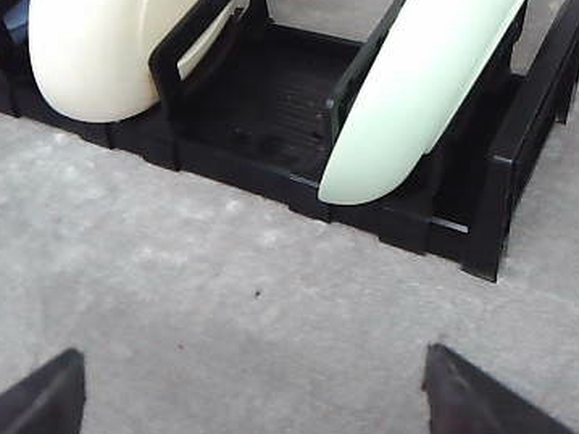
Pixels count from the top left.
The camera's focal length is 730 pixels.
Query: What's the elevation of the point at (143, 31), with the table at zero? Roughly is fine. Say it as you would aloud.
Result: Nine centimetres.
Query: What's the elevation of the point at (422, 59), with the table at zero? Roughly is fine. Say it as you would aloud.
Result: Thirteen centimetres.
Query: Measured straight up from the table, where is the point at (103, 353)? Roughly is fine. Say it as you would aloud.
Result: Zero centimetres.
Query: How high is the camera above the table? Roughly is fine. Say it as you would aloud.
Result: Twenty-nine centimetres.
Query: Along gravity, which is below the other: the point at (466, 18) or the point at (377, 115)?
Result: The point at (377, 115).
